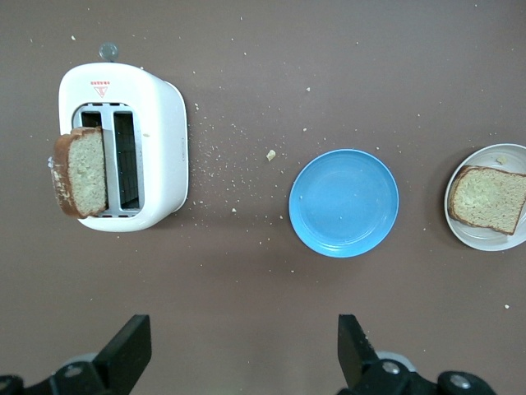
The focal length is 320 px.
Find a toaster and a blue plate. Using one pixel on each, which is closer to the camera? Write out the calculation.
Toaster: pixel (137, 109), depth ≈ 40.4 cm
Blue plate: pixel (343, 193), depth ≈ 58.5 cm
Depths: 40.4 < 58.5
Closer to the camera: toaster
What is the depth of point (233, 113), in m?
0.563
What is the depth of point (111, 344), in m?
0.121
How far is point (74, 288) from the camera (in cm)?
61.9
